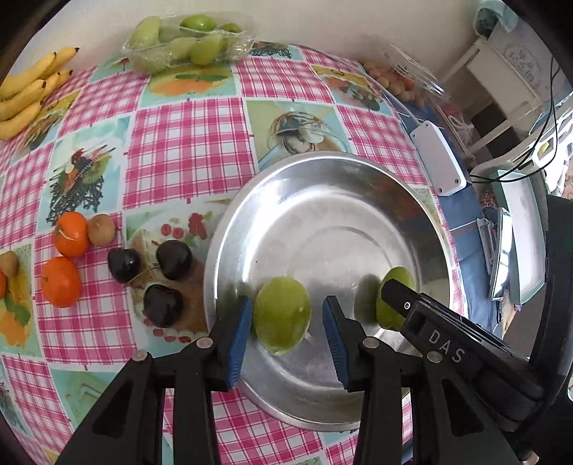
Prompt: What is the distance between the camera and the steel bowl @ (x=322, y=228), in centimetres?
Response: 19.3

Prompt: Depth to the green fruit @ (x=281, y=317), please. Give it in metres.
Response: 0.130

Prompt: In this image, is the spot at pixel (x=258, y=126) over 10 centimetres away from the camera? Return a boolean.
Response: True

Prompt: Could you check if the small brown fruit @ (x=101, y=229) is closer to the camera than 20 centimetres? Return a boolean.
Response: True

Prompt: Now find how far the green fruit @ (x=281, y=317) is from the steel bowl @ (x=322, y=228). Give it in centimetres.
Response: 9.3

